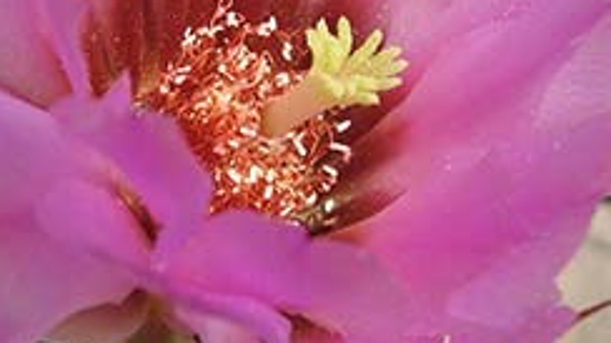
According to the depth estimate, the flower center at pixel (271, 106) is 19.9 cm from the camera.
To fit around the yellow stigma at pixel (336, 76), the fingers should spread 0.6 cm.
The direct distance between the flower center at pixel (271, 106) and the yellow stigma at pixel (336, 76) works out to 0.8 cm.
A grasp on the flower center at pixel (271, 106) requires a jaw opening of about 2.0 cm.
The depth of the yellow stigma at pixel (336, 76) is 19.3 cm.
